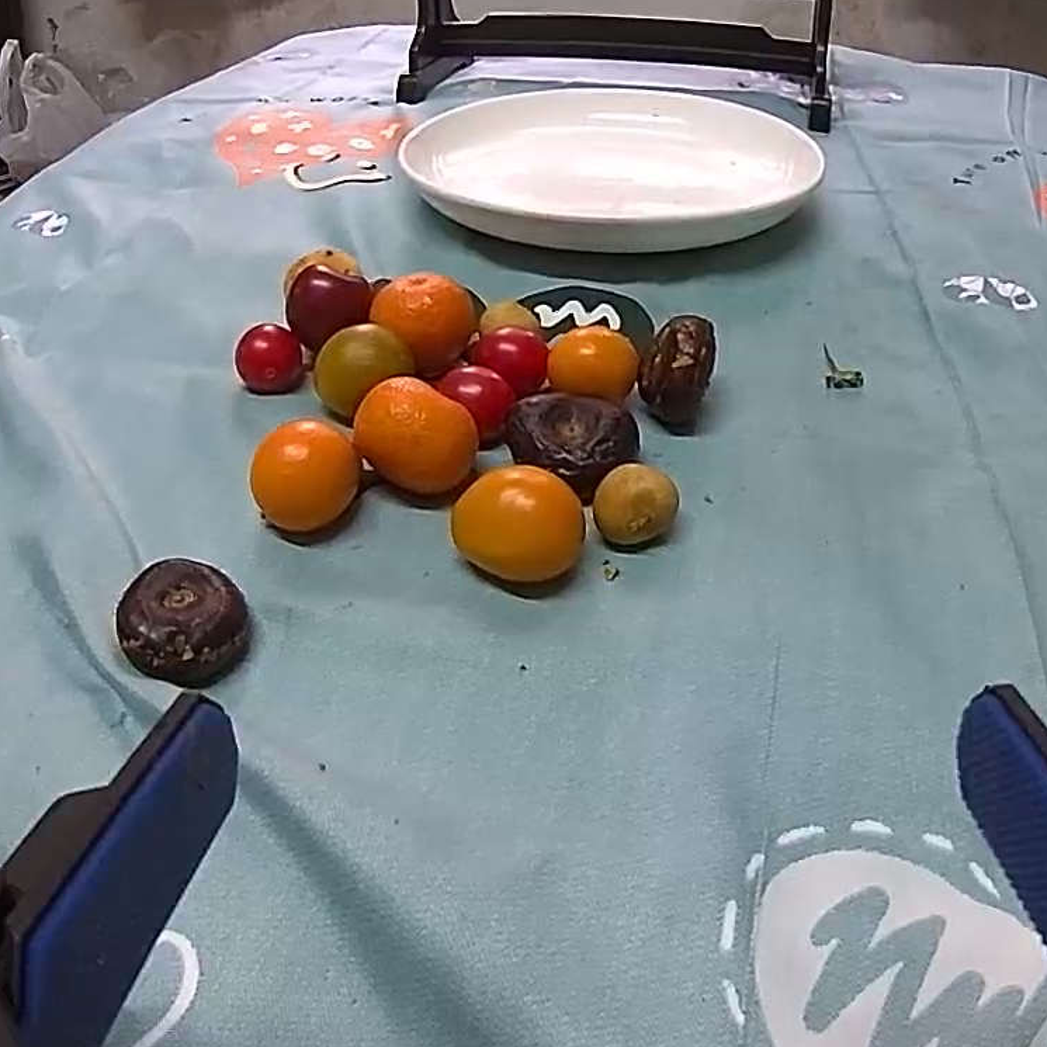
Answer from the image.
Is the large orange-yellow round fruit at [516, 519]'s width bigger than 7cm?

no

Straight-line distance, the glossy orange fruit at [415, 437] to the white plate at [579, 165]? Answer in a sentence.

As the crow flies, the glossy orange fruit at [415, 437] to the white plate at [579, 165] is 32cm.

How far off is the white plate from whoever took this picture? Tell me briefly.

The white plate lies at roughly 54cm from the camera.

